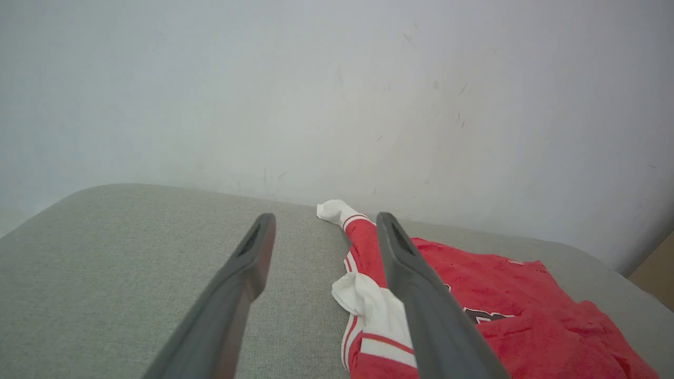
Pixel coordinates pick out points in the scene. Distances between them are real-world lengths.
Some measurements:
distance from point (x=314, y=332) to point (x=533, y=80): 663 mm
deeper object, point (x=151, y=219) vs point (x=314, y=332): point (x=151, y=219)
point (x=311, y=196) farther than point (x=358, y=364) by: 442 mm
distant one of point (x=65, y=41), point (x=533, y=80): point (x=533, y=80)
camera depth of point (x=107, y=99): 493 mm
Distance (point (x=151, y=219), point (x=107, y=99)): 320 mm
